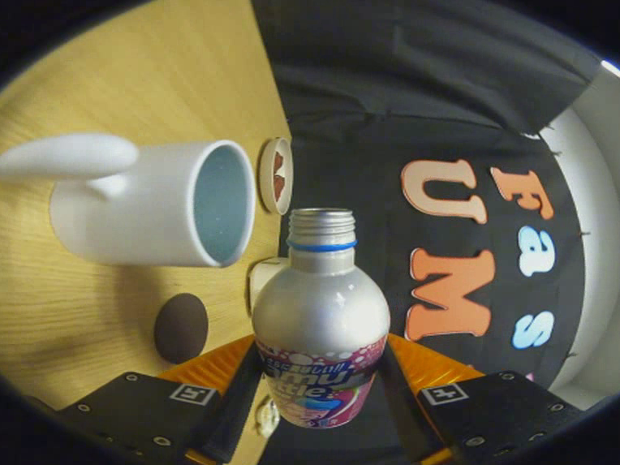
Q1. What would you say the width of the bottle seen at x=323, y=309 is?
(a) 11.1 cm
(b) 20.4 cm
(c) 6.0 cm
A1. (c) 6.0 cm

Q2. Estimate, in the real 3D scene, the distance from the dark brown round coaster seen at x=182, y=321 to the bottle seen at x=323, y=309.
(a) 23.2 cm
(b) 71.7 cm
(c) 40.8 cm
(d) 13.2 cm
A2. (a) 23.2 cm

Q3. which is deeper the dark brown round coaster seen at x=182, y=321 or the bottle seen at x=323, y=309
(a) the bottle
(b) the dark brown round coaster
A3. (b) the dark brown round coaster

